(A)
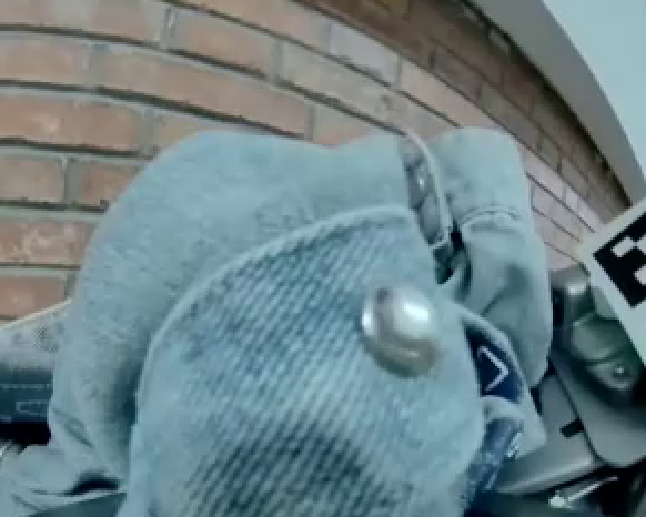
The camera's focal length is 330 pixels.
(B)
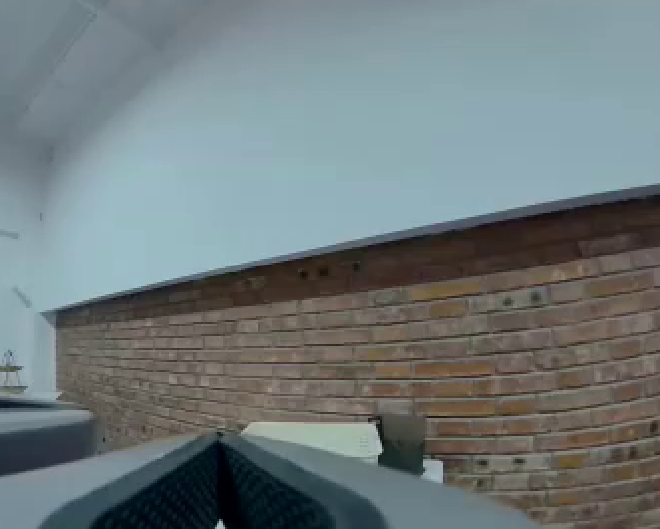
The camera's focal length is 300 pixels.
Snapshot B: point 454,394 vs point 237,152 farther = point 237,152
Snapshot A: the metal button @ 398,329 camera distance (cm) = 7.5
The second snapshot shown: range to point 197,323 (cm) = 120.0
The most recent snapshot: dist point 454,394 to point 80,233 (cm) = 207.9
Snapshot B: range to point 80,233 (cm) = 144.0
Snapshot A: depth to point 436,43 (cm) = 48.2
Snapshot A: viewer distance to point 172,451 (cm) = 6.4
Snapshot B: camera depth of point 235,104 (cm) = 114.9
